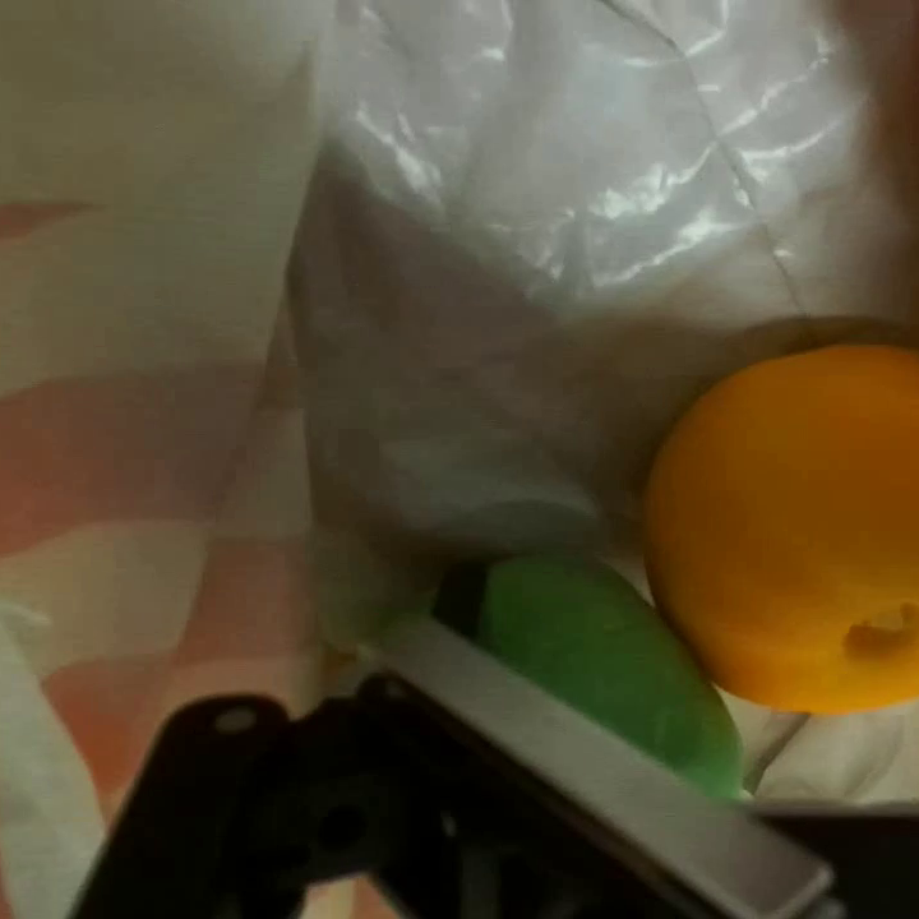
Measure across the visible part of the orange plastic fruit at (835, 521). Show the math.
Actual span: about 6.9 cm
Opposite edges: (804, 352), (870, 711)
Span in pixels = sqrt((870 - 804)^2 + (711 - 352)^2) = 365 px
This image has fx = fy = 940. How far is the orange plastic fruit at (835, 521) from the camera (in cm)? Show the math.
Depth = focal length * actual span / span in pixels = 940 * 6.9 / 365 = 17.8 cm
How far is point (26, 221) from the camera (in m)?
0.138
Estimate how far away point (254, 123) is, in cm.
13.8
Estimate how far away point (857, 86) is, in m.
0.160
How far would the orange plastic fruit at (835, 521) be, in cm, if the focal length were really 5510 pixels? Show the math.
Depth = focal length * actual span / span in pixels = 5510 * 6.9 / 365 = 104.2 cm
